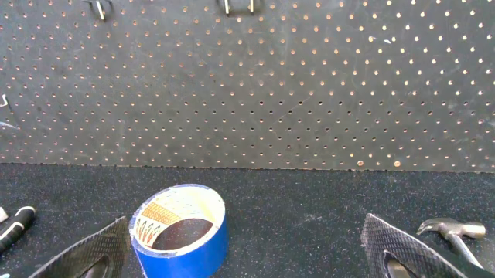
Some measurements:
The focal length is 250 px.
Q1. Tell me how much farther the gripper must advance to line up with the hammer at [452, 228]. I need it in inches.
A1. 4.6 inches

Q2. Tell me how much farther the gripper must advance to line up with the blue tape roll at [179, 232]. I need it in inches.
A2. 5.1 inches

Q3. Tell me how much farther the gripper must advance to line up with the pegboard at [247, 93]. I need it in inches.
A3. 10.0 inches

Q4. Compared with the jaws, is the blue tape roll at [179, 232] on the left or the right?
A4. left

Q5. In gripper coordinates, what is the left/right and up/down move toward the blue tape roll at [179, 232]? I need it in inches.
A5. 3.1 inches to the left, 6.1 inches down

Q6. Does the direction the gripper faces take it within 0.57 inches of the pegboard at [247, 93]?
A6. no

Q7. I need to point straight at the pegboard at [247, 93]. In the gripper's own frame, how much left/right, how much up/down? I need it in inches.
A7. 0.1 inches to the left, 1.1 inches down

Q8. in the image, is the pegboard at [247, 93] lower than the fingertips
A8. no

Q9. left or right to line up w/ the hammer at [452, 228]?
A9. right

